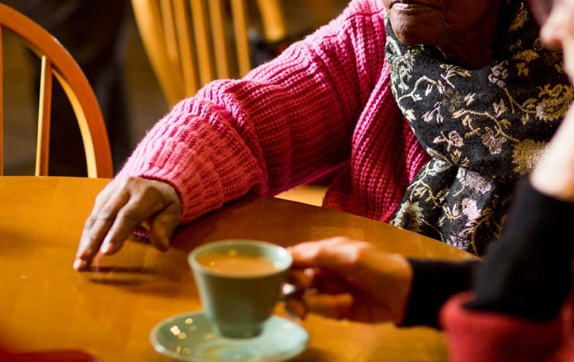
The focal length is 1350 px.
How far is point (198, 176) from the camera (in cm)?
160.0
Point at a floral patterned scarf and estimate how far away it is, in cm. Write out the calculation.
Location: (475, 131)
Opposite edges: (438, 237), (519, 10)
Size in pixels = sqrt((519 - 438)**2 + (237 - 10)**2) = 241 px
Physical size ~ 31.5 cm
Distance = focal length * physical size / size in pixels = 1350 * 31.5 / 241 = 176.5 cm
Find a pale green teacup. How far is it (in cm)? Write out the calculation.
Location: (239, 283)
Opposite edges: (236, 338), (241, 240)
Size in pixels = sqrt((241 - 236)**2 + (338 - 240)**2) = 98 px
Physical size ~ 8.4 cm
Distance = focal length * physical size / size in pixels = 1350 * 8.4 / 98 = 115.7 cm
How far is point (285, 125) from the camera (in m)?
1.824
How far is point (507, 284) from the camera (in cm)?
106.7
